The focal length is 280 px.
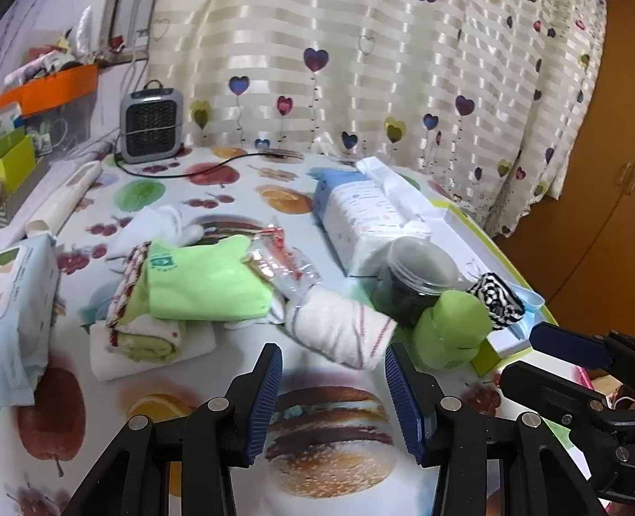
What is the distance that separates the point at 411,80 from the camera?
59.3cm

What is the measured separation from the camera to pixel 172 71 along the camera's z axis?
0.43 m

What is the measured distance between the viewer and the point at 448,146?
76.0 centimetres

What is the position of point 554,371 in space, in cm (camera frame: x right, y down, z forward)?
(29.0, 13.4, 23.0)

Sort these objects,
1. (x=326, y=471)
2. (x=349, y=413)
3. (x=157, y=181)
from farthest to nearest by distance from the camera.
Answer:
1. (x=157, y=181)
2. (x=349, y=413)
3. (x=326, y=471)

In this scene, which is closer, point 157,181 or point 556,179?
point 157,181

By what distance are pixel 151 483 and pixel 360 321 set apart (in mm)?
159

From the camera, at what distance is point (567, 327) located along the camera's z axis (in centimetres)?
70.1

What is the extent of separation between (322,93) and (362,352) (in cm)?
64.8

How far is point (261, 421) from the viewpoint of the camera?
78mm

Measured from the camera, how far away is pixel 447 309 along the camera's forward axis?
0.635 ft

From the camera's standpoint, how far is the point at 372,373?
206mm

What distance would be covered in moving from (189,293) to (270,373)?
0.10 meters

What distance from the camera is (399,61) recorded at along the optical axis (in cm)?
55.8

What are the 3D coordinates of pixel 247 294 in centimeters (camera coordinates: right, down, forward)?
(-4.7, 2.4, 18.5)

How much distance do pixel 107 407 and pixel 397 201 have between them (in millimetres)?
316

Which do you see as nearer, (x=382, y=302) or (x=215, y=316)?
(x=215, y=316)

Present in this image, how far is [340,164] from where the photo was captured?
1.802 ft

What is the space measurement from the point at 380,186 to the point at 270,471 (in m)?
0.29

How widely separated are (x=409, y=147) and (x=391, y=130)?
0.229 feet

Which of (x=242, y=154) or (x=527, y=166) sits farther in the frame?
(x=527, y=166)

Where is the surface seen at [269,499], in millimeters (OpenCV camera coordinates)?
(-31, 143, 120)

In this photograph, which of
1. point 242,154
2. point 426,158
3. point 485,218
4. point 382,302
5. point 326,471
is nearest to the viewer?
point 326,471
